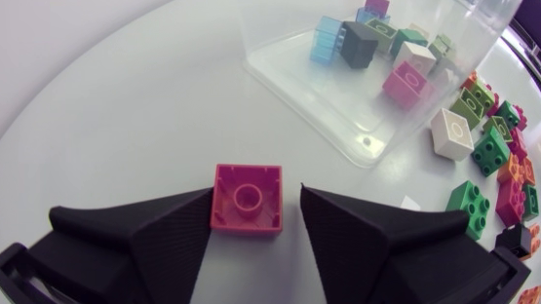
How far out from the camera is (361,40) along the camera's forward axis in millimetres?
149

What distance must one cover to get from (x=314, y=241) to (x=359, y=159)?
0.070 m

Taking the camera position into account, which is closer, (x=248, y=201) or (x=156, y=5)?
(x=248, y=201)

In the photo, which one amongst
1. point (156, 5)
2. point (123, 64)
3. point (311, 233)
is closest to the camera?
point (311, 233)

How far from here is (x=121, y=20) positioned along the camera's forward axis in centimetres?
22.0

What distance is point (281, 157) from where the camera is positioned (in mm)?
134

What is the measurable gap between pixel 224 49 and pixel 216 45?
0.44 inches

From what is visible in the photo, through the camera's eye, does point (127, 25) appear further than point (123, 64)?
Yes

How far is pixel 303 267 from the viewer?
0.339 ft

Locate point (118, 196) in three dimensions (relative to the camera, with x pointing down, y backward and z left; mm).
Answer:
(30, -115, 96)

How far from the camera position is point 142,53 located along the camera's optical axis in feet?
0.606

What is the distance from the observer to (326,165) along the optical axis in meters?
0.133

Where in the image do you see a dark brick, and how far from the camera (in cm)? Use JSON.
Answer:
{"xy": [358, 46], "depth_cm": 15.5}

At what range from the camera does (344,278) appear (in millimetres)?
61

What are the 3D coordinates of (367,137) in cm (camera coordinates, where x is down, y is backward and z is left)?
(-0.9, -14.3, -6.8)

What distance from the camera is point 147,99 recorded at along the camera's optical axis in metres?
0.153

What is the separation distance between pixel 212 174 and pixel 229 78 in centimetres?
8.2

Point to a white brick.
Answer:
(451, 133)

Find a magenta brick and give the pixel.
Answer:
[406, 82]

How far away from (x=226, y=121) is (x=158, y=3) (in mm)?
268
